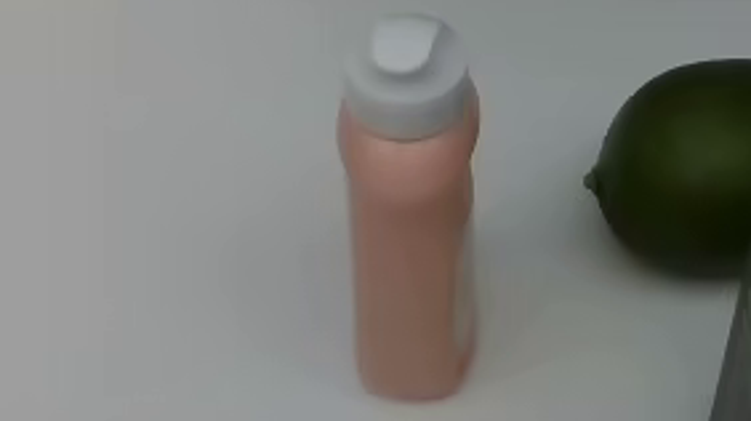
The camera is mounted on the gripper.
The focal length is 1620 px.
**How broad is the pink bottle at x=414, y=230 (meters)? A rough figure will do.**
0.03 meters

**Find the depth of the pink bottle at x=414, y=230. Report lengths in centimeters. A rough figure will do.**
That's 38 centimeters.

